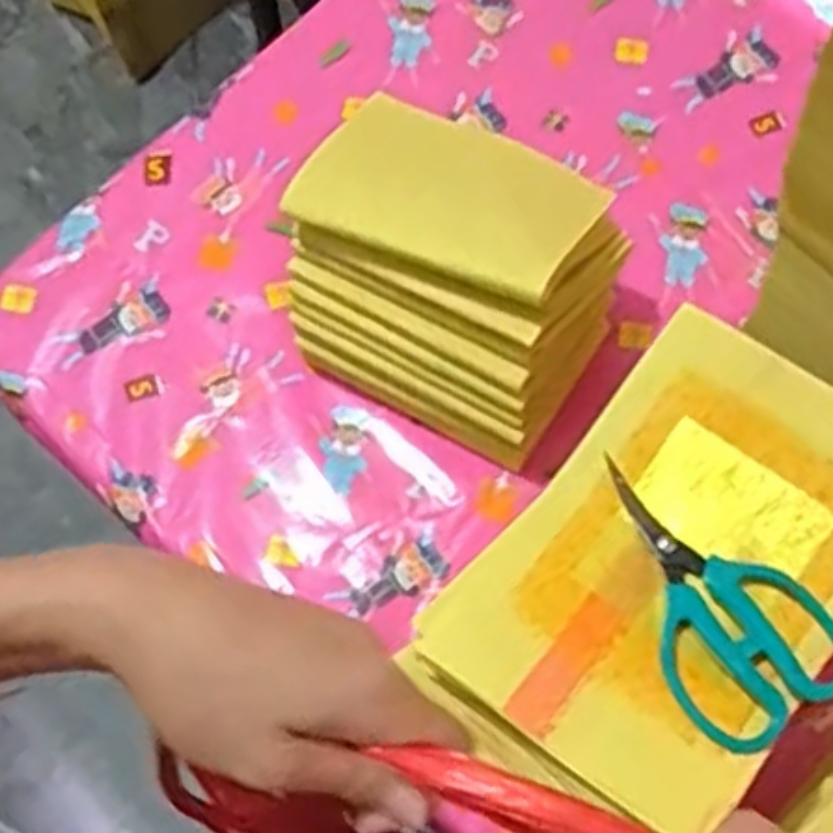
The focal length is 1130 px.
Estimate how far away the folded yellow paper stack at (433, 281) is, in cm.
65.0
